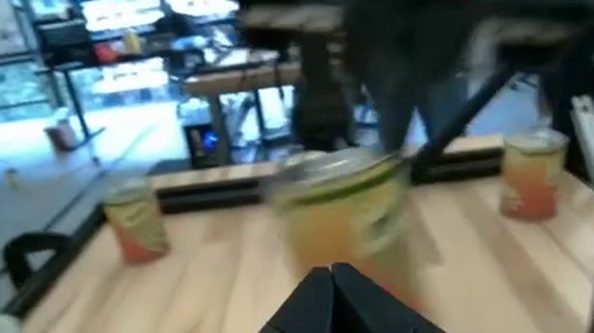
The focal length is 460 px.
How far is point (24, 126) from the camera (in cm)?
445.7
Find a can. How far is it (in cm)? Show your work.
Position in the image: (131, 200)
Edges: (123, 182), (149, 261)
Apparent span = √((149 - 123)² + (261 - 182)²) = 83 px
Real span ≈ 10.9 cm
Depth = focal length × real span / apparent span = 460 × 10.9 / 83 = 60.4 cm
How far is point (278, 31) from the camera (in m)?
0.26
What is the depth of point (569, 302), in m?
0.43
